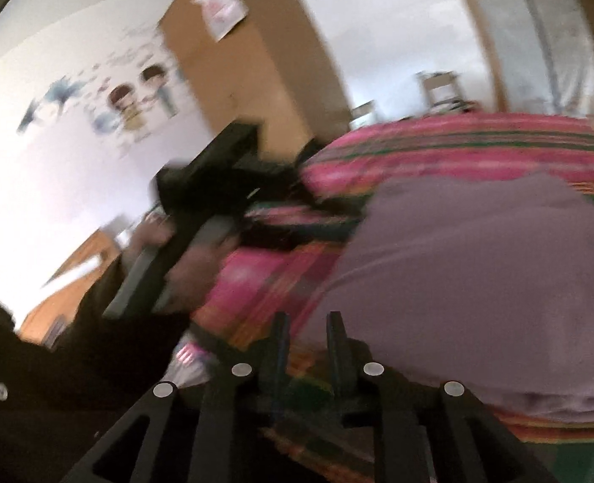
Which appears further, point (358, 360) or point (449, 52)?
point (449, 52)

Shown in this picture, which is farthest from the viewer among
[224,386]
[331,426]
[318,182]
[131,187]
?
[131,187]

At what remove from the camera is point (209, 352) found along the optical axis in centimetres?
27.0

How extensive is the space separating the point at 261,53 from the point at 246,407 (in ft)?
4.812

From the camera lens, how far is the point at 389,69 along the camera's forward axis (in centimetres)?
127.5

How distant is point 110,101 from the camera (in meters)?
1.229

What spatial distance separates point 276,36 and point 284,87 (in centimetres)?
33.3

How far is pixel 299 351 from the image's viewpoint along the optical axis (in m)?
0.217

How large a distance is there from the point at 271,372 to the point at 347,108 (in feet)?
5.885

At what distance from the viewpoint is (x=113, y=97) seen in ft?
4.051

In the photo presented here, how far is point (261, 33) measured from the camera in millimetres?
1024

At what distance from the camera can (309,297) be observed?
0.272 meters

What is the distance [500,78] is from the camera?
87.6cm

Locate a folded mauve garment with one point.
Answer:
[481, 282]

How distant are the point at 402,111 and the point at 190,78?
4.828 feet

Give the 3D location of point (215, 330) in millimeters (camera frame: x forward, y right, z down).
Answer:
(295, -101, 107)

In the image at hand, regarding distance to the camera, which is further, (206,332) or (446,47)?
(446,47)

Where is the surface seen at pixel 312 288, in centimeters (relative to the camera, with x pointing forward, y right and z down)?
(28.1, 1.7, 5.1)
